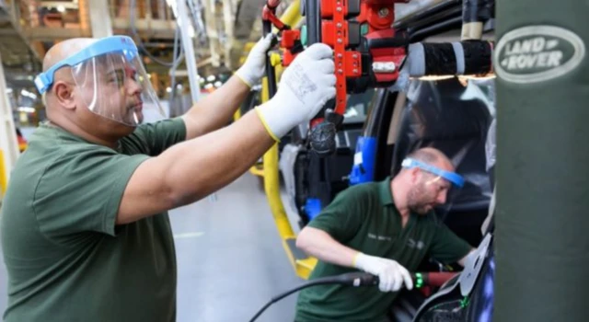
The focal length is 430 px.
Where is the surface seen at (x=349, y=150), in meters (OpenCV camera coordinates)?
(0.59, -0.11, 4.59)

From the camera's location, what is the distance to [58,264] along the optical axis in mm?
1233

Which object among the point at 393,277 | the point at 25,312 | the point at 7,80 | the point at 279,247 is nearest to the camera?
the point at 25,312

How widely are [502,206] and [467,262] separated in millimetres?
801

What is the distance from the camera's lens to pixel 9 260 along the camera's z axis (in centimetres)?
128

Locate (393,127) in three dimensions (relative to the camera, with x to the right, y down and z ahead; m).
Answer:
(0.63, -0.22, 2.73)

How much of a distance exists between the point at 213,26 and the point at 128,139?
720cm

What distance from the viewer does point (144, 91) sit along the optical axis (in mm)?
1513

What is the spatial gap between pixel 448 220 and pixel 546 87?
2220 millimetres

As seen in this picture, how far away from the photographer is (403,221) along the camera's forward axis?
206cm

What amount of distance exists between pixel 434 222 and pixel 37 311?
1.69 m

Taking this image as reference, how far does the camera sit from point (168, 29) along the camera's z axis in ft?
26.6

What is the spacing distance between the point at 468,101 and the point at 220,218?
3.80m

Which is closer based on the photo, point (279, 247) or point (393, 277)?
point (393, 277)

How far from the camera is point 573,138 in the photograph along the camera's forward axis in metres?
0.46

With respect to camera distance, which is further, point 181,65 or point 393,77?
point 181,65

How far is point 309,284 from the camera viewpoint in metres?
1.80

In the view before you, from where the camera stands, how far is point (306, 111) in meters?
1.01

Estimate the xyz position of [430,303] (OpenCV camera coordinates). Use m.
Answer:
(0.43, 0.45, 1.35)

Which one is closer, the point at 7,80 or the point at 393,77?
the point at 393,77

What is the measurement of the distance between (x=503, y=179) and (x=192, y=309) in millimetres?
3122

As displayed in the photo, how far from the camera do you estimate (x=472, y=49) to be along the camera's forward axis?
119cm

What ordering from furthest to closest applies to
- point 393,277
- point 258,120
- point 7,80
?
point 7,80
point 393,277
point 258,120
